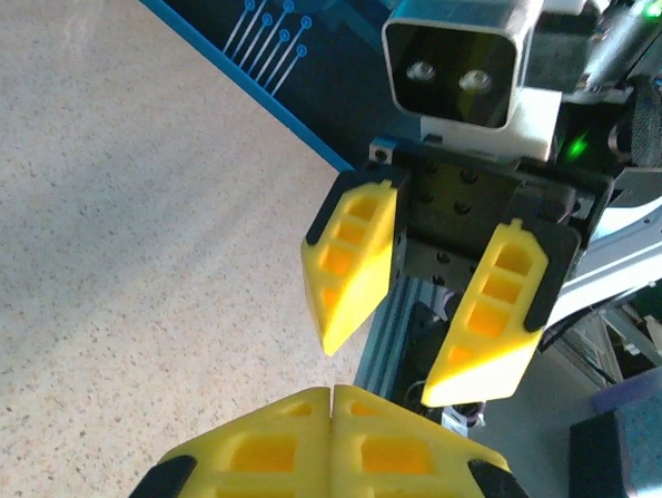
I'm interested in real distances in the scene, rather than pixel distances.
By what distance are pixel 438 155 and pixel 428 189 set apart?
0.58 inches

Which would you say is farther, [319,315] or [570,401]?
[570,401]

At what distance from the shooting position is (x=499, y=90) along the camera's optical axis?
13.4 cm

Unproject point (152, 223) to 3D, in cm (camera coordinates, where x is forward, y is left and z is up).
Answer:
(43.8, 18.2, 2.6)

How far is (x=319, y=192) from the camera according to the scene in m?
0.66

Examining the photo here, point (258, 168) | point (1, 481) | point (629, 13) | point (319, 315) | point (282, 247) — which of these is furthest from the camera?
point (258, 168)

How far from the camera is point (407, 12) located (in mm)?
127

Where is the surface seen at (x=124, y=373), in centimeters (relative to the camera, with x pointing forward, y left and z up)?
(33.6, 16.3, -9.8)

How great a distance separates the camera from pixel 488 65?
128mm

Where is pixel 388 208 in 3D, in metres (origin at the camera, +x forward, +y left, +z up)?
(0.164, -0.022, 0.015)

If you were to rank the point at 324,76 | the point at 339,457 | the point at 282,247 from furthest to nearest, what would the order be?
the point at 324,76 > the point at 282,247 > the point at 339,457

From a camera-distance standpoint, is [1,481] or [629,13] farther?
[1,481]

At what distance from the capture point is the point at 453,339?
0.14m

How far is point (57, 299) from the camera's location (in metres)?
0.34

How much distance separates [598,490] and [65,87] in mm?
815

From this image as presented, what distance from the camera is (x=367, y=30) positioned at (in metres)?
0.67

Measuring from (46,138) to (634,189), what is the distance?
0.49 metres

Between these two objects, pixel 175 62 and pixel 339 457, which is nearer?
pixel 339 457

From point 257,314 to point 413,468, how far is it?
1.282 ft

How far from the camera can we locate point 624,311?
122.8 centimetres

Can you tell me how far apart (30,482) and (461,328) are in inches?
11.36

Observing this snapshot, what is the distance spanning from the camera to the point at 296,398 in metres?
0.08

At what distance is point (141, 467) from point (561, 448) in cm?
61.4
